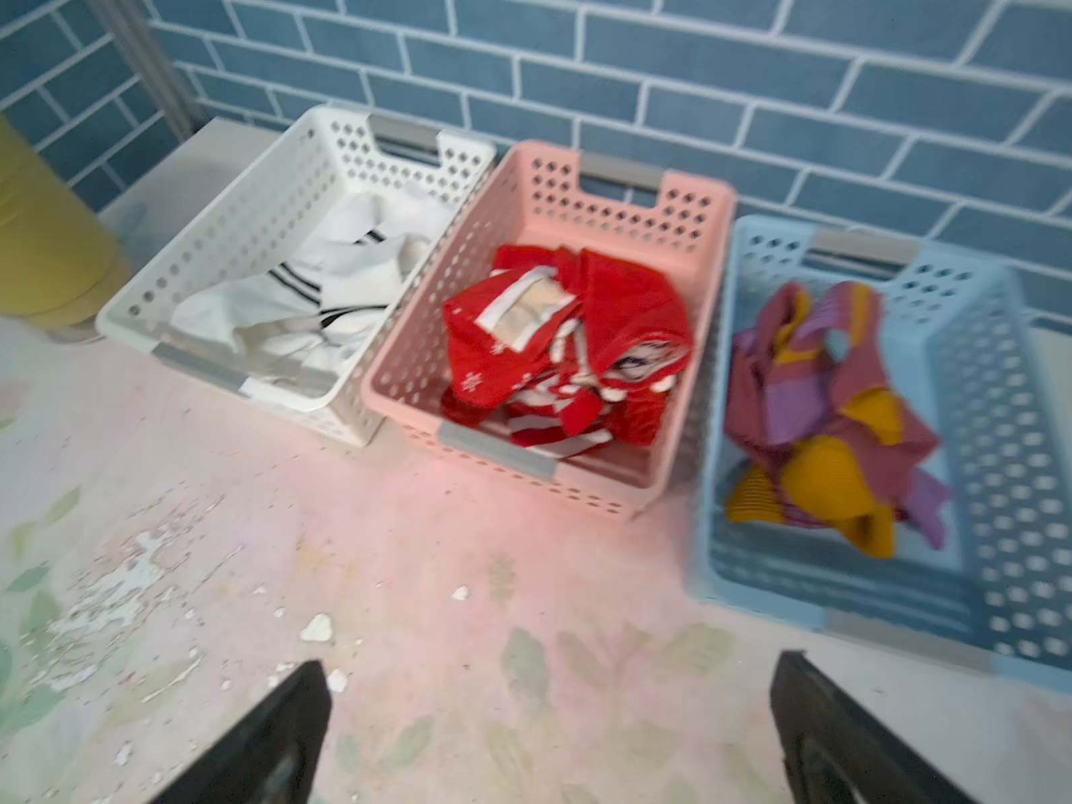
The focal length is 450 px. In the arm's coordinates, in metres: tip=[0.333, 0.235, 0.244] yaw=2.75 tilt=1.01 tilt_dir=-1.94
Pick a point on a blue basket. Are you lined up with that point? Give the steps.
Blue basket: at (998, 604)
Spot straight below the gripper: (548, 697)
Gap right in the image ≈ 0.300 m
Gap up in the image ≈ 0.052 m
Image right, in the arm's axes = (cos(yaw), sin(yaw)) = (cos(2.75), sin(2.75)) = (-0.924, 0.382)
Image up, in the arm's axes = (-sin(yaw), cos(yaw)) = (-0.382, -0.924)
Move = gap right × image right + gap up × image up = 0.300 × (-0.924, 0.382) + 0.052 × (-0.382, -0.924) = (-0.297, 0.067) m
New position = tip + move = (0.333, 0.235) + (-0.297, 0.067) = (0.036, 0.302) m
Distance to move = √((-0.297)² + 0.067²) = 0.304 m
Lined up (within 0.02 m)? 0.304 ≥ 0.02, so no
